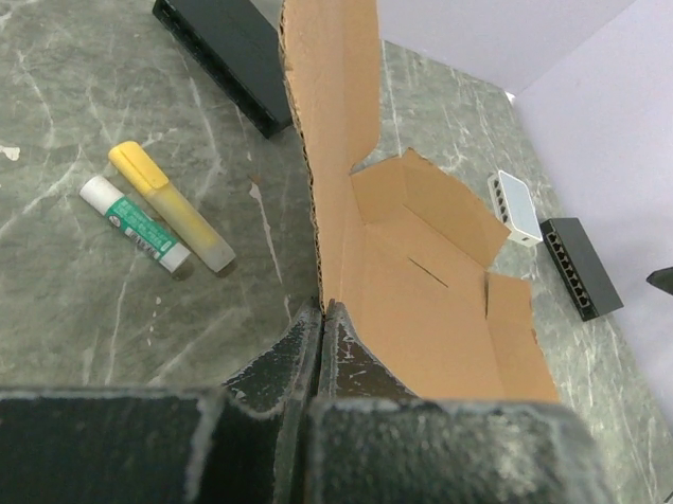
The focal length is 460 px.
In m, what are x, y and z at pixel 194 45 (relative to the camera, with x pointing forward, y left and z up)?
(0.429, 0.133, 0.194)

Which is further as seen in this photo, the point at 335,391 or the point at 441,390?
the point at 441,390

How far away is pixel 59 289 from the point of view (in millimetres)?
285

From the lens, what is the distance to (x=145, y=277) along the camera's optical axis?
31.9cm

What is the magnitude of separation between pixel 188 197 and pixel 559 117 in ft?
2.473

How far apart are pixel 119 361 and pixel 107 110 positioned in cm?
19.7

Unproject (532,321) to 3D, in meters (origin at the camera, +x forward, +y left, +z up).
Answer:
(0.538, -0.234, -0.083)

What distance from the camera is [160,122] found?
383mm

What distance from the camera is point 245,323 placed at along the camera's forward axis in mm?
346

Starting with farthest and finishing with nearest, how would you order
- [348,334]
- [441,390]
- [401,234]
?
[401,234], [441,390], [348,334]

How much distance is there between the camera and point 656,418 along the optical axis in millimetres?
654

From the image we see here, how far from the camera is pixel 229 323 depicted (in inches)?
13.36

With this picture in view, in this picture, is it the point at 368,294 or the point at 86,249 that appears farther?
the point at 368,294

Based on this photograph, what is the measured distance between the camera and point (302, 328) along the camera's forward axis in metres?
0.113

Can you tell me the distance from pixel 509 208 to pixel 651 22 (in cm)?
43.2

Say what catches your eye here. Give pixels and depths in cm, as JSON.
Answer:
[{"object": "black slab", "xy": [228, 52], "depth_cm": 43.1}, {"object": "dark port block", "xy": [581, 268], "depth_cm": 67.0}, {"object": "yellow glue stick", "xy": [169, 210], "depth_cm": 33.8}]

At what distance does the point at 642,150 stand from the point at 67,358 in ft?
2.779

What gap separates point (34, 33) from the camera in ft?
1.154
